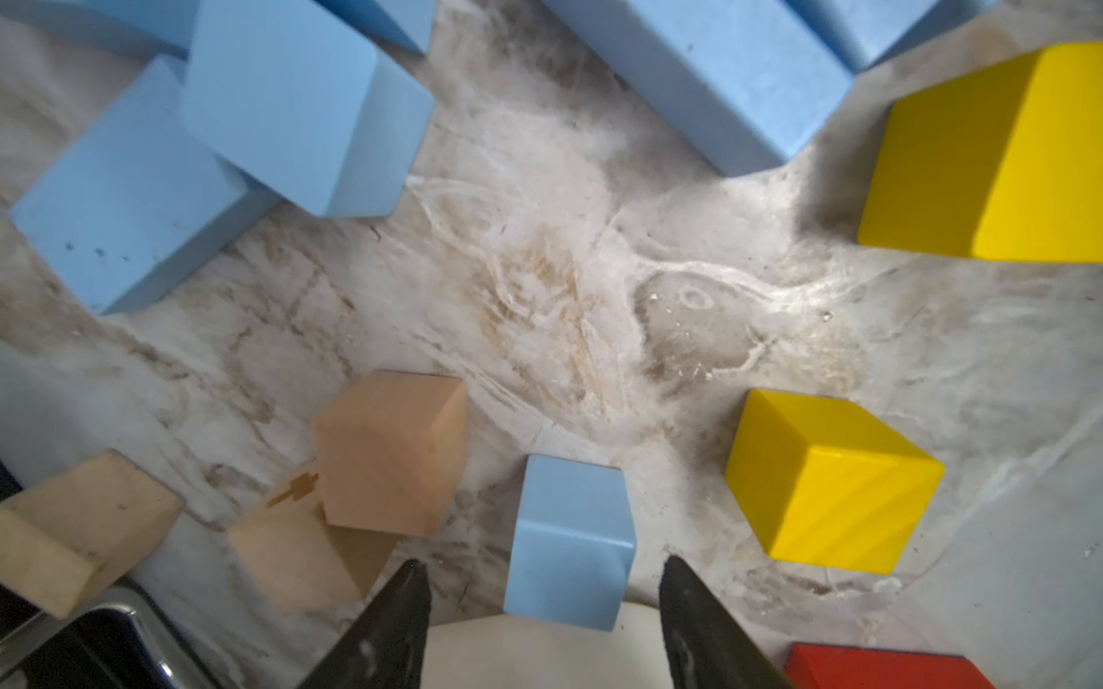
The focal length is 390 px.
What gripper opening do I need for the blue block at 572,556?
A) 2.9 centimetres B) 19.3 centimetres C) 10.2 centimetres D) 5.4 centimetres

A) 2.9 centimetres

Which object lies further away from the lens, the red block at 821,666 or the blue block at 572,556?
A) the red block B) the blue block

A) the red block

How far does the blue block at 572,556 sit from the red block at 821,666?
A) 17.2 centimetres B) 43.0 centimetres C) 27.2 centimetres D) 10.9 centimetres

D) 10.9 centimetres

